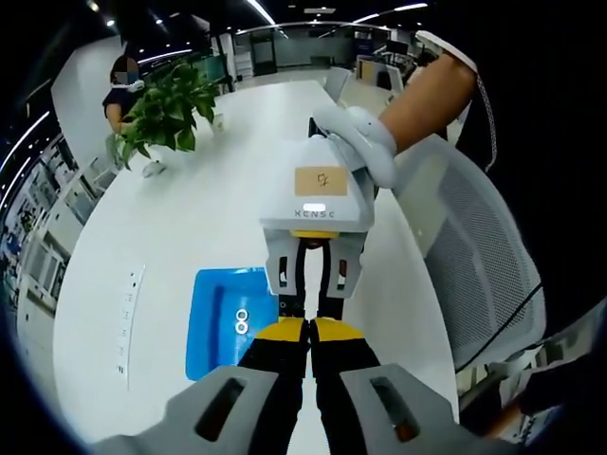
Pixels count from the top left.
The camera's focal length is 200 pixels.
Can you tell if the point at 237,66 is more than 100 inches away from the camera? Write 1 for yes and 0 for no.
1

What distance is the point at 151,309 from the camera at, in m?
The depth is 0.272 metres.

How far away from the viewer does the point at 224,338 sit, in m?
That's 0.248 metres.

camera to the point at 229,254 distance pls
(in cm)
It's about 34.6 centimetres away.

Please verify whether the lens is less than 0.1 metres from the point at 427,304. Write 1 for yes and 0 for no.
0

